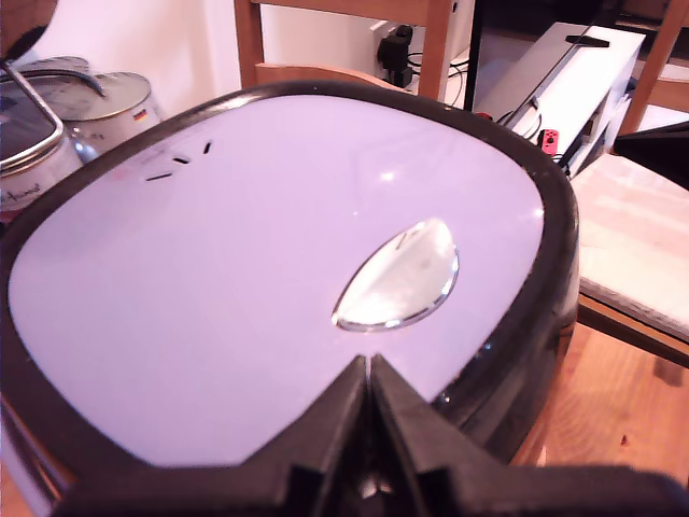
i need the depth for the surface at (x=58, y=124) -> 447 mm.
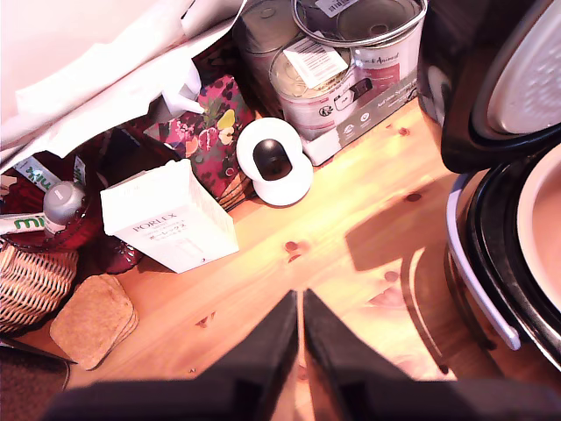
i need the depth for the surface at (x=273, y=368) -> 84 mm.
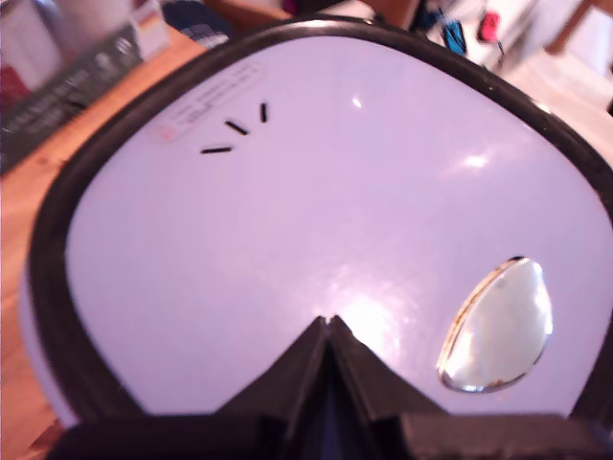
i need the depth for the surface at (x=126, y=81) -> 485 mm.
